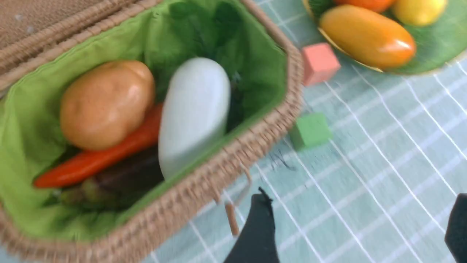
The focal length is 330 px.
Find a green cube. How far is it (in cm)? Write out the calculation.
Pixel: (310, 133)
Opposite edges: (290, 137), (327, 124)
Size in pixels = √((327 − 290)² + (137 − 124)²) = 39 px
Physical size ≈ 4.3 cm
Distance from the camera = focal length × physical size / size in pixels = 330 × 4.3 / 39 = 36.4 cm
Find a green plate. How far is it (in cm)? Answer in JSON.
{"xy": [440, 37], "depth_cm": 44.9}
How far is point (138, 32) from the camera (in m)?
0.29
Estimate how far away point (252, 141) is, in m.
0.24
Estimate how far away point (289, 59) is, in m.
0.27
